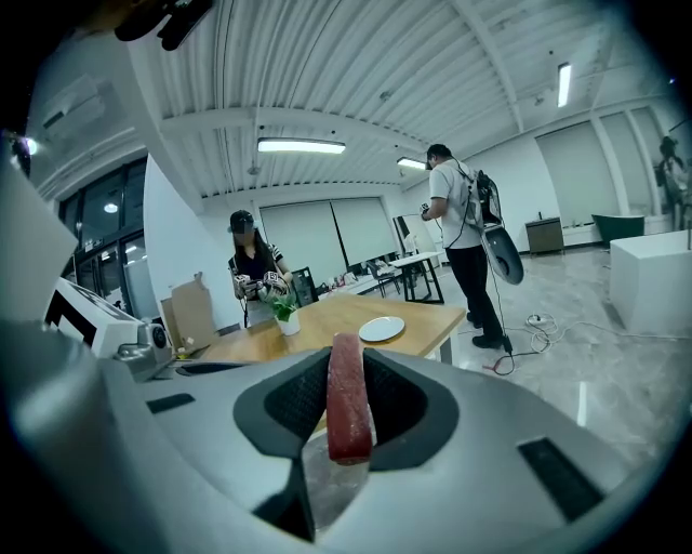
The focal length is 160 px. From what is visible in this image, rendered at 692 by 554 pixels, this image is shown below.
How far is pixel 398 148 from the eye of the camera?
2.802 m

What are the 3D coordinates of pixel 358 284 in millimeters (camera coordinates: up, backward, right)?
(-279, -3910, 232)

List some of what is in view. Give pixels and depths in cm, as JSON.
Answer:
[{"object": "meat", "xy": [349, 399], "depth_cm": 7.1}]

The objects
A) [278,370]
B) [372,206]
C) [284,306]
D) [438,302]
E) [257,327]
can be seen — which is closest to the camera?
[278,370]

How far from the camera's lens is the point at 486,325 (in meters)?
1.089

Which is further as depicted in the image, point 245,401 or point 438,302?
point 438,302

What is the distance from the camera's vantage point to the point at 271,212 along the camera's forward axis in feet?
11.003

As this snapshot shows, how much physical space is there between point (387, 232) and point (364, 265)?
4.437ft

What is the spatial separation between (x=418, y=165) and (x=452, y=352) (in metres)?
3.671

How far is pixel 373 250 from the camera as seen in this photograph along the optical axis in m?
4.586

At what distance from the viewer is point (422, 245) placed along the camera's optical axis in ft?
14.777

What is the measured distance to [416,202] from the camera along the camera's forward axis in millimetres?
4714

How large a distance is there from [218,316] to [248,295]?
8.342 ft

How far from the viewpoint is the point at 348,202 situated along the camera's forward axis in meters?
4.285

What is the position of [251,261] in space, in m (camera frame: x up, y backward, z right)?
(0.083, -1.119, -0.729)

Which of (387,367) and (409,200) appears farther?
(409,200)

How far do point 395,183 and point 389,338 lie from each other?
17.886 ft

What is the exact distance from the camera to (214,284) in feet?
8.619
